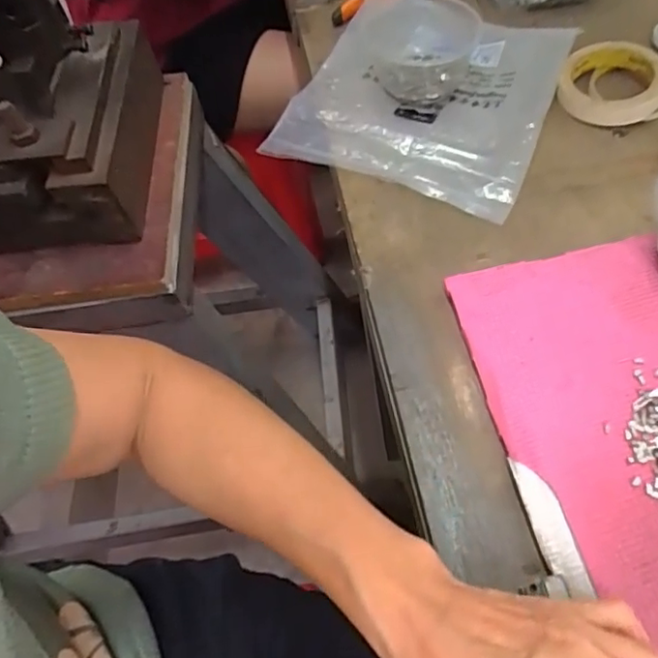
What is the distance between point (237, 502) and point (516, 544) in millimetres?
160

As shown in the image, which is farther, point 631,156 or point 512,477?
point 631,156

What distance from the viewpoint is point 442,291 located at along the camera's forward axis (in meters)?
0.44

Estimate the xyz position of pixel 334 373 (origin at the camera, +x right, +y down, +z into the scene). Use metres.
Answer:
(0.014, 0.071, 1.017)

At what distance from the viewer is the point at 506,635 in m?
0.26

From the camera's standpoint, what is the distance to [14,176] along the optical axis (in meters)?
0.49

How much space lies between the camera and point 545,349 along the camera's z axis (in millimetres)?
393

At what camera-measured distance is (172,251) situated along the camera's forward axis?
1.872 ft

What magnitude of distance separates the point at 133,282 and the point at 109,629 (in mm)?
259

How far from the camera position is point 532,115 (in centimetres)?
50.4

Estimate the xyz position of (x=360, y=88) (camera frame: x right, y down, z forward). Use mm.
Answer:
(33, -244, 570)

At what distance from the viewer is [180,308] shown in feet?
1.86

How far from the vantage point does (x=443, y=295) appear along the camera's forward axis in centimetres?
43.2

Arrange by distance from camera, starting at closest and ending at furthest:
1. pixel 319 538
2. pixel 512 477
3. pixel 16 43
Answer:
pixel 319 538, pixel 512 477, pixel 16 43

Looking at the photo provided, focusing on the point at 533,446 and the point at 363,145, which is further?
the point at 363,145

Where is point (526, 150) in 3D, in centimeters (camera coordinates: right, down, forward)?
(17.7, -16.0, 49.2)

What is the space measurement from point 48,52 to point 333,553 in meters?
0.45

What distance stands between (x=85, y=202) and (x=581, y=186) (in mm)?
419

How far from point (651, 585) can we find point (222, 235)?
0.74 m

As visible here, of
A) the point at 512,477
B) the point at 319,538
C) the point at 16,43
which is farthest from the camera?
the point at 16,43

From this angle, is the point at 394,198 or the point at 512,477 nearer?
the point at 512,477

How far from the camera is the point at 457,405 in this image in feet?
1.30

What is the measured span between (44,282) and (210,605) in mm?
302
